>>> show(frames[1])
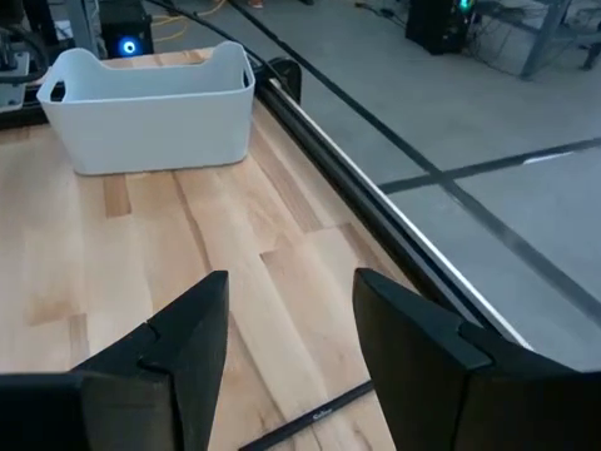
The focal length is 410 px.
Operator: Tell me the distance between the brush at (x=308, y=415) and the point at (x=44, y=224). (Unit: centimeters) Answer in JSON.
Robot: {"estimate_cm": 27.0}
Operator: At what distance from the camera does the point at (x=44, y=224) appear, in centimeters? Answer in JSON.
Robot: {"estimate_cm": 33.2}
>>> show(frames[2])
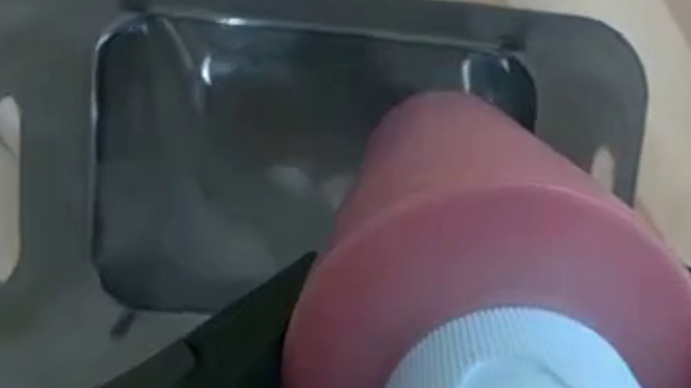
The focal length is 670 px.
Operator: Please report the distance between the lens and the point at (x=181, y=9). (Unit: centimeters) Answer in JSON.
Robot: {"estimate_cm": 27.2}
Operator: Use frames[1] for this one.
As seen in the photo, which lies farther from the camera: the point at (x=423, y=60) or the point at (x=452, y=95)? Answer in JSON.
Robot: {"estimate": "point at (x=423, y=60)"}
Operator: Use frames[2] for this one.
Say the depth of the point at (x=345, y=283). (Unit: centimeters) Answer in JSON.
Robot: {"estimate_cm": 8.3}
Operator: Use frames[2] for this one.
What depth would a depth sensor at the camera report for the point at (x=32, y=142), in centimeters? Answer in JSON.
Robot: {"estimate_cm": 28.1}
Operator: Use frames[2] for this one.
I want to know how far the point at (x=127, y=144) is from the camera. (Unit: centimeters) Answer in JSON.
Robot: {"estimate_cm": 28.0}
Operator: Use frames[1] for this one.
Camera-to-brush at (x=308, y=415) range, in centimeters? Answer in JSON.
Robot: {"estimate_cm": 23.2}
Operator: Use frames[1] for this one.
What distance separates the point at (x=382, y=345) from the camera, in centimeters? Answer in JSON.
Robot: {"estimate_cm": 8.9}
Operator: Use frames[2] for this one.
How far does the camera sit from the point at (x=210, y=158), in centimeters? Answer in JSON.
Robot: {"estimate_cm": 28.1}
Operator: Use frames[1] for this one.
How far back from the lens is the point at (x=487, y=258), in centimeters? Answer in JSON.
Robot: {"estimate_cm": 158.0}
